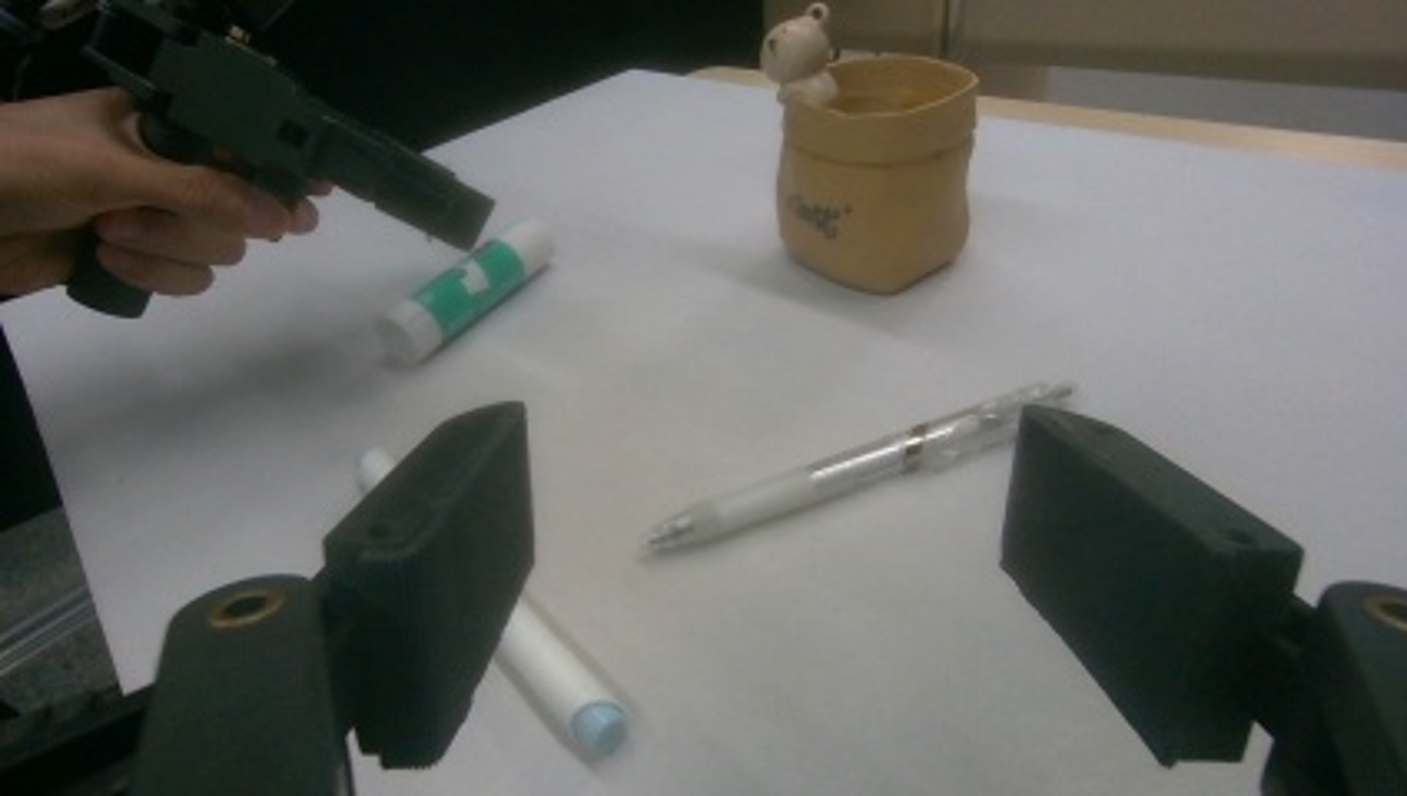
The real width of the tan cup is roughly 7 cm.
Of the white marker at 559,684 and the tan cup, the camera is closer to the white marker.
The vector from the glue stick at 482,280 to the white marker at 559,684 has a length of 21 cm.
